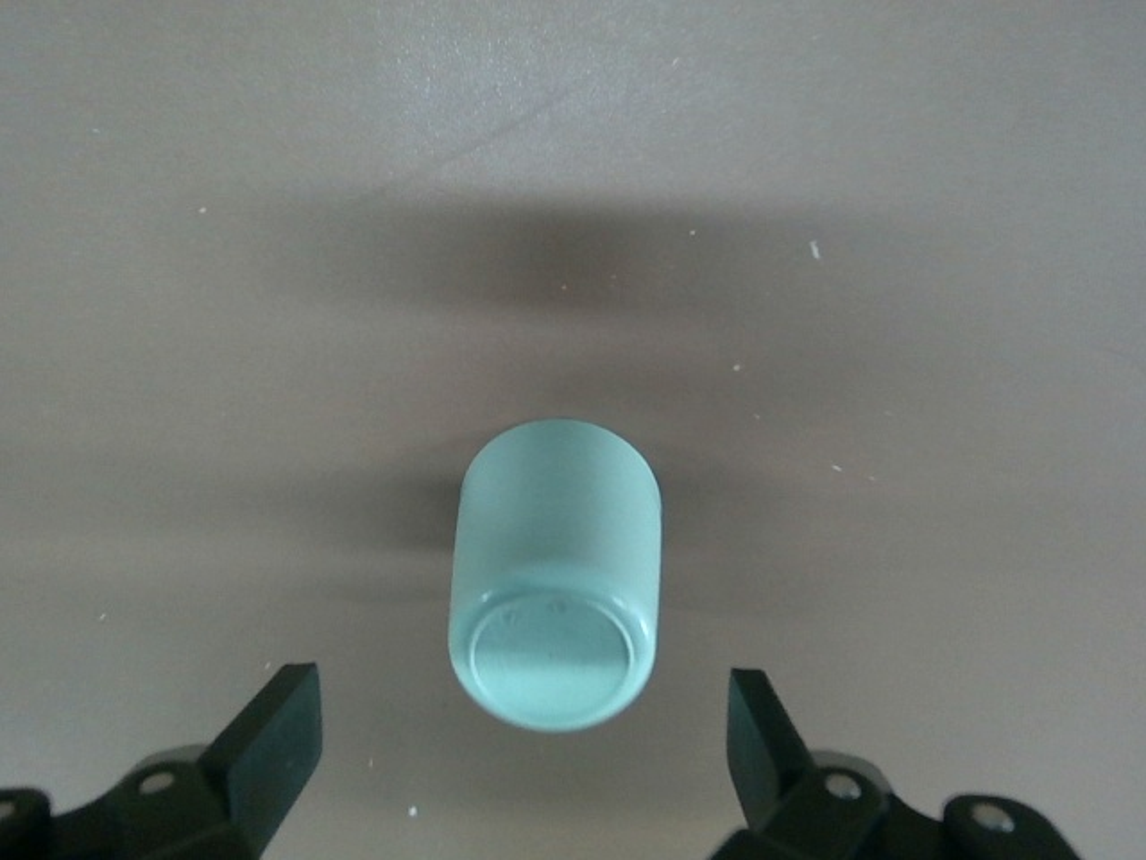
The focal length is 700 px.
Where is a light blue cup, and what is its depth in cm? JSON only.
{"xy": [555, 592], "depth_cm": 17.5}
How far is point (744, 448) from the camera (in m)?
0.25
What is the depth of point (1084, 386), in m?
0.24
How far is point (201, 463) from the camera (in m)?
0.25
